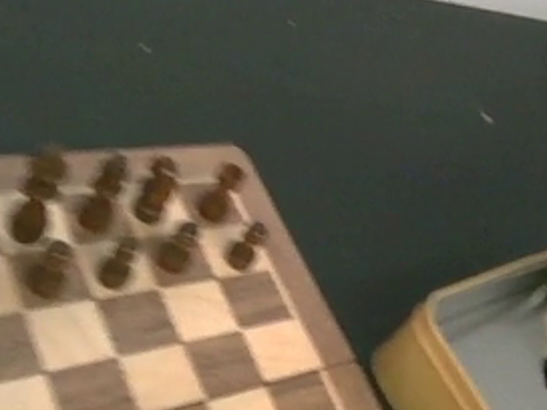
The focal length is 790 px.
(1) What's the spatial distance between the spot at [314, 145] and the spot at [541, 97], in centimetres?
Solution: 28.3 centimetres
(2) Who is nearer to the camera, the spot at [541, 97] or the spot at [228, 133]?
Solution: The spot at [228, 133]
(3) Does the spot at [314, 145] or the spot at [254, 288] sit farther from the camera?
Solution: The spot at [314, 145]
(4) how far away is the spot at [228, 133] from the spot at [515, 348]
[centimetres]
Solution: 22.2 centimetres
(5) What distance is there between the spot at [254, 288] and the spot at [513, 338], in centimetres?
Solution: 18.8 centimetres
(6) What is the depth value of the spot at [377, 147], in centimetres?
Solution: 54.7 centimetres
(7) Is the spot at [515, 348] more than 30 centimetres from where the picture was taken?
Solution: Yes
